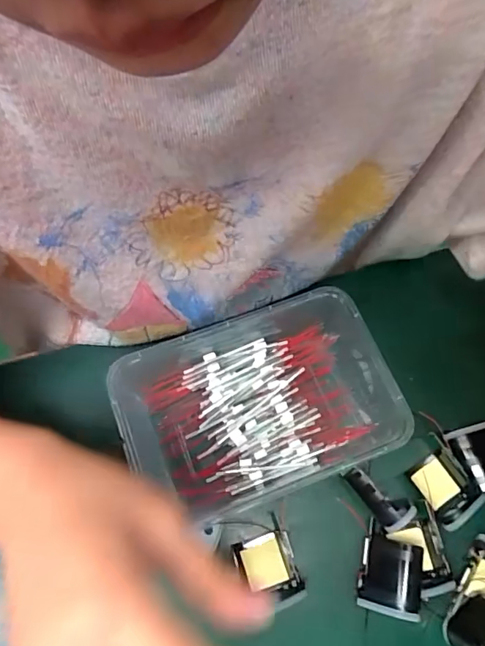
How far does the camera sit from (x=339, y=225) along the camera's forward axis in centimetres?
29.4

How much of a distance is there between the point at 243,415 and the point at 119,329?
0.10 m

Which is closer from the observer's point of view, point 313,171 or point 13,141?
point 13,141

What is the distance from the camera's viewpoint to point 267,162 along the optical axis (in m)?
0.24

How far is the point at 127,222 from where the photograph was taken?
25.4cm

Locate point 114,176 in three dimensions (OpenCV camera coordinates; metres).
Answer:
(-0.061, -0.070, 0.227)

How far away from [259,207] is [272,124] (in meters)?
0.05

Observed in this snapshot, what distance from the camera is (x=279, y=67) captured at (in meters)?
0.20

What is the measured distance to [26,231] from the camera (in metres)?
0.24

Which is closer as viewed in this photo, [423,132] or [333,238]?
[423,132]

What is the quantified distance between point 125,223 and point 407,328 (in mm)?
235

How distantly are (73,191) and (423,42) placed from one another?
173 millimetres

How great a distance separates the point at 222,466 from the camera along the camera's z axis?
321 millimetres

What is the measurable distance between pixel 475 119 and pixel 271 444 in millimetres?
224

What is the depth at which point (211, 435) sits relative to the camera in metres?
0.33

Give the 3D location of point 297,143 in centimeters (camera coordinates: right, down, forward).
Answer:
(2.8, -9.0, 23.9)

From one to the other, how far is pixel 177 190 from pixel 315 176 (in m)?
0.07

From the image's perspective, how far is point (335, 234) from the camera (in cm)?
29.9

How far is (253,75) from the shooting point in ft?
0.66

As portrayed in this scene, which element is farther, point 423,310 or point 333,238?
point 423,310

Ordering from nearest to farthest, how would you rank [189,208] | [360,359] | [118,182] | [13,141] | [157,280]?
[13,141] → [118,182] → [189,208] → [157,280] → [360,359]

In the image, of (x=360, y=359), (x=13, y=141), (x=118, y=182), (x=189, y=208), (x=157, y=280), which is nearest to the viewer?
(x=13, y=141)

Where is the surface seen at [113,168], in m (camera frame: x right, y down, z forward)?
(-0.061, -0.073, 0.224)
